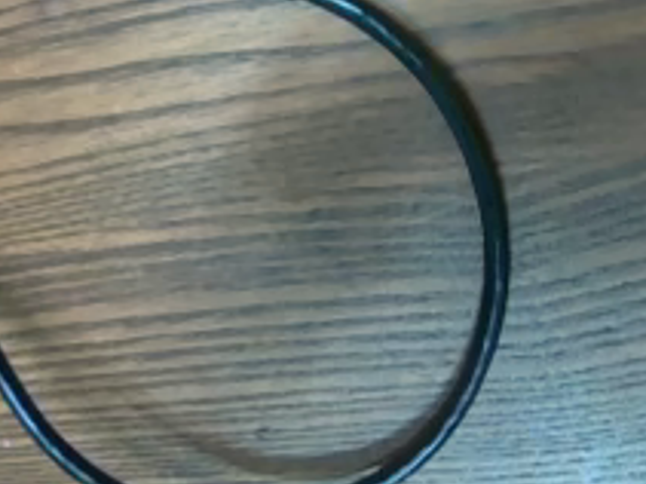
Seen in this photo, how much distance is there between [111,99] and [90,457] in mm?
88

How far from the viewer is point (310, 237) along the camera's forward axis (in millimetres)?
206

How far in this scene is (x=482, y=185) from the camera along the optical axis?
0.191 meters

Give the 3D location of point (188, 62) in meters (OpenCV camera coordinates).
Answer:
(-0.027, -0.036, 0.199)

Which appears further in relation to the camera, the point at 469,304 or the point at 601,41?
the point at 469,304

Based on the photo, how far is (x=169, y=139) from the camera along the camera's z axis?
0.672ft

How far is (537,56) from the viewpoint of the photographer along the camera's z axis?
0.605ft

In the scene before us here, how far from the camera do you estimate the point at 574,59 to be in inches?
7.22

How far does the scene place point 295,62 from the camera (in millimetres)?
194

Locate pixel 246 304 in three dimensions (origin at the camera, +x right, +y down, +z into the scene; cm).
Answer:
(-1.7, 1.4, 21.4)

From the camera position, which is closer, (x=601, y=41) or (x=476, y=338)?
(x=601, y=41)

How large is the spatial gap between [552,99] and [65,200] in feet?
0.341

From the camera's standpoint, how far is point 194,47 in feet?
0.647

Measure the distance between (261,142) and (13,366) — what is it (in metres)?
0.084

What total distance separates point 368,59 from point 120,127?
0.178ft

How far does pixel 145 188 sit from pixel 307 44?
47 mm

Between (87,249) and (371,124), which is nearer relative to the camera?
(371,124)

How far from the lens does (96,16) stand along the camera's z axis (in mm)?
199

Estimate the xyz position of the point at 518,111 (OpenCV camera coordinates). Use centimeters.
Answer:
(3.7, -2.4, 18.9)

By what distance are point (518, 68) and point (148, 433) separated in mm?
117

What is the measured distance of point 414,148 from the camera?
0.640ft
